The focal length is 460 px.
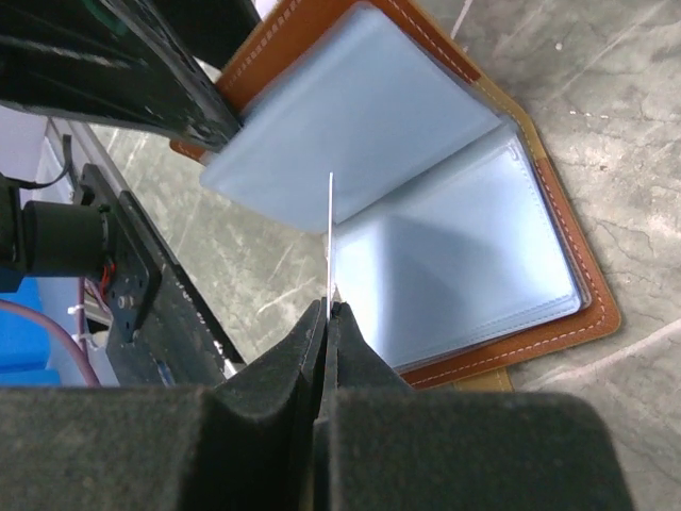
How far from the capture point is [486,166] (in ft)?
0.517

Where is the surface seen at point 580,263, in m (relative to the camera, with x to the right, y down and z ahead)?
(0.073, 0.002, 0.138)

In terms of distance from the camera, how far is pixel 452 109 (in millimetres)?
143

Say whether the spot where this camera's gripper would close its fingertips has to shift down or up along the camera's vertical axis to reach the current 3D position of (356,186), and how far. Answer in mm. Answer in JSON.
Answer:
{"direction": "up", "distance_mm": 44}

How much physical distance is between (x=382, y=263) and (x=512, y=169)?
0.205 ft

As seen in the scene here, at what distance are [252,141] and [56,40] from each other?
6.3cm

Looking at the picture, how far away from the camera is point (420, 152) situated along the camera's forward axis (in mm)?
159

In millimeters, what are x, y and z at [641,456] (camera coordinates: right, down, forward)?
(86, 57, 129)

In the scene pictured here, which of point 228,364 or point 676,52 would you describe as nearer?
point 676,52

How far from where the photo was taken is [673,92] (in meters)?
0.127

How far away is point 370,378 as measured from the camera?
0.275ft

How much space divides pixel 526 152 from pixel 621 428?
89 millimetres

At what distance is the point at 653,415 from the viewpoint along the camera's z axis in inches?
5.00

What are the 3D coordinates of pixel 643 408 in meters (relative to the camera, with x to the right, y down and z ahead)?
(0.086, 0.043, 0.129)

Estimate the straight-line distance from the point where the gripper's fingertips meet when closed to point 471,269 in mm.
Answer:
51

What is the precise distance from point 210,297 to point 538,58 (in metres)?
0.231

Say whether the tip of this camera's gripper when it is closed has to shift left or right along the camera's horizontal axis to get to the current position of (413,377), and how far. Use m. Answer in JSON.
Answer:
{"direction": "right", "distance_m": 0.031}

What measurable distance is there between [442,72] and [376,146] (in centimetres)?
3.4

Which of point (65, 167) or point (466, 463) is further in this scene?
point (65, 167)

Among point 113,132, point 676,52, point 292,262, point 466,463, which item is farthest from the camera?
point 113,132

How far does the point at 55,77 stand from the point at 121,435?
0.153 meters

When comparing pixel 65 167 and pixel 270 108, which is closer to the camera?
pixel 270 108

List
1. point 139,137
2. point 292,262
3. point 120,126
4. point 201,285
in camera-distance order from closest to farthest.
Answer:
point 120,126, point 292,262, point 201,285, point 139,137

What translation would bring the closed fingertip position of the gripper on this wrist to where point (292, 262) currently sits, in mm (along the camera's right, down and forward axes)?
(-22, -14, 94)

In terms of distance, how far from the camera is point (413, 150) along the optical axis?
0.158 meters

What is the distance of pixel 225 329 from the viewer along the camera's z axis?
0.941 ft

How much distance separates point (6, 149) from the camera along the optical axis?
1.945 ft
